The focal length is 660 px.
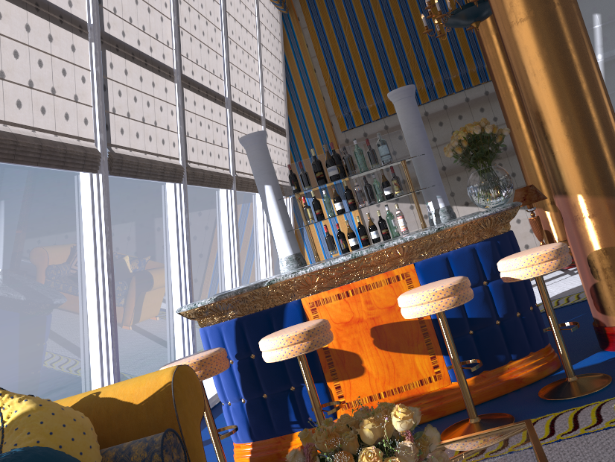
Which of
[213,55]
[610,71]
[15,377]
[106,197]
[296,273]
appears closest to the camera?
[296,273]

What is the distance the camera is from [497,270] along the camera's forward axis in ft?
13.0

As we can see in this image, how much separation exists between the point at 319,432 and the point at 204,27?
20.3ft

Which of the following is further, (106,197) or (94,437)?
(106,197)

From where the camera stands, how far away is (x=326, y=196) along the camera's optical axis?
5147 mm

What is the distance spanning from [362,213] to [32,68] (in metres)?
2.57

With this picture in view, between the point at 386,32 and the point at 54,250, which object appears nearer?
the point at 386,32

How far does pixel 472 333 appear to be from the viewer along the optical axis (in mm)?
3899

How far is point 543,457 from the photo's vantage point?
1.86 meters

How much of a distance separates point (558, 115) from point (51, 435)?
3.20 meters

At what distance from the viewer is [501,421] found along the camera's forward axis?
11.0 ft

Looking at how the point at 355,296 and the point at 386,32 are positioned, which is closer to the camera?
the point at 355,296

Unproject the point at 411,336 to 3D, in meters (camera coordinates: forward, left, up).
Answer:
(3.88, -0.61, -0.62)

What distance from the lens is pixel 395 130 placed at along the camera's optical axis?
1039 cm

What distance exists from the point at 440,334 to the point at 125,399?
6.17 feet

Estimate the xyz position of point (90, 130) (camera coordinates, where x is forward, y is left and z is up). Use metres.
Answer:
(4.74, 1.54, 0.72)

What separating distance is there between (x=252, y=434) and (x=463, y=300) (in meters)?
1.61

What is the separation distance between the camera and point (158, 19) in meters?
5.99

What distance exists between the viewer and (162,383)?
279cm

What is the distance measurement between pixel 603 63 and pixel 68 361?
67.8ft

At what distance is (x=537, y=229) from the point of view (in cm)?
790

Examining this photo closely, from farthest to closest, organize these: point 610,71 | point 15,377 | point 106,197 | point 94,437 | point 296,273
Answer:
point 15,377, point 610,71, point 106,197, point 296,273, point 94,437

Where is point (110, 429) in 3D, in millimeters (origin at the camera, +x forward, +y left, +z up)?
(2779, 814, -822)
